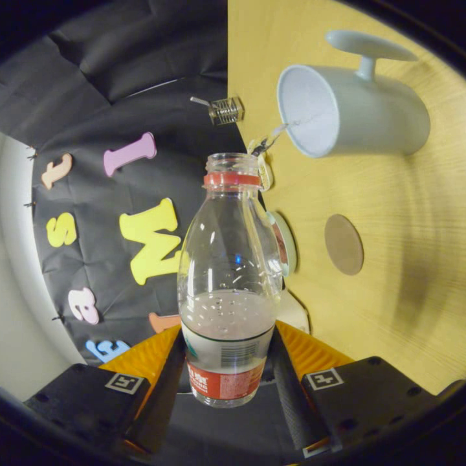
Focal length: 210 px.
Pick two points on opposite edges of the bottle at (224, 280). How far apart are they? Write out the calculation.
Actual span: about 5.5 cm
Opposite edges: (177, 280), (282, 280)
Span in pixels = 282 - 177 = 105 px
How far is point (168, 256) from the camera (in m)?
0.87
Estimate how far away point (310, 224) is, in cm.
37.7
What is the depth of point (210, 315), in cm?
9.8
